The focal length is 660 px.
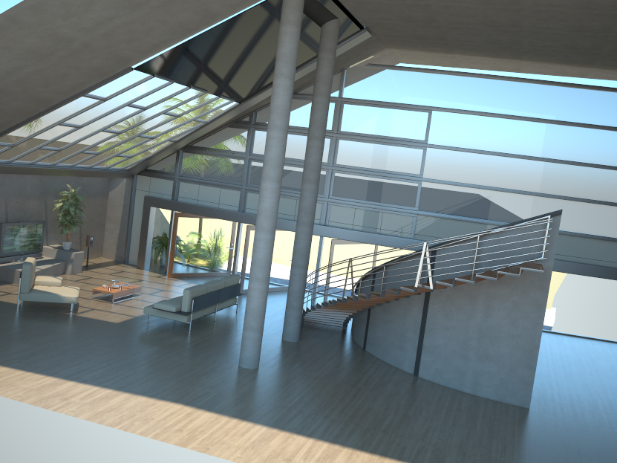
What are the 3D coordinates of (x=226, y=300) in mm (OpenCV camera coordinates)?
(-1967, 1663, 15870)

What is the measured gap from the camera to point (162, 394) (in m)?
10.3

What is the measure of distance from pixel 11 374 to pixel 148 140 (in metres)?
8.69

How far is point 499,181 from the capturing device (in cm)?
1699

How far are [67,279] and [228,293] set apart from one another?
4932mm

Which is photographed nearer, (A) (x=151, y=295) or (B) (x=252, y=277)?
(B) (x=252, y=277)

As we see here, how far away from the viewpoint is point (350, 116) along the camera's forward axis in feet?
58.3

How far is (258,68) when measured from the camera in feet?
49.5

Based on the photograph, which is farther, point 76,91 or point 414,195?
point 414,195

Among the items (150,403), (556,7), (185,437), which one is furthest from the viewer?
(556,7)

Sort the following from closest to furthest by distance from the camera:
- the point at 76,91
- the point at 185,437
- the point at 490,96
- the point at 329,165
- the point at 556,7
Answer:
the point at 185,437 < the point at 556,7 < the point at 76,91 < the point at 490,96 < the point at 329,165

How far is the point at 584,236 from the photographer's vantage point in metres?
16.7

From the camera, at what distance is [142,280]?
18.8 metres

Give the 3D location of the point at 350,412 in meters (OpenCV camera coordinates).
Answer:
(0.68, 2.91, 10.63)

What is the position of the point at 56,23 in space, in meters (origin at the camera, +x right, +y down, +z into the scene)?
(-3.79, -3.13, 9.92)

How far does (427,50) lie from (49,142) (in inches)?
374

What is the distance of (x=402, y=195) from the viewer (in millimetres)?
17514

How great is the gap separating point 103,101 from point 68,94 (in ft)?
2.99

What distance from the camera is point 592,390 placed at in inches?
536

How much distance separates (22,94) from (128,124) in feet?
12.7

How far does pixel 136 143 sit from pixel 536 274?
10.9 m

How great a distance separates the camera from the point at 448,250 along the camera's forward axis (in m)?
12.6

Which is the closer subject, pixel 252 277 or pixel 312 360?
pixel 252 277
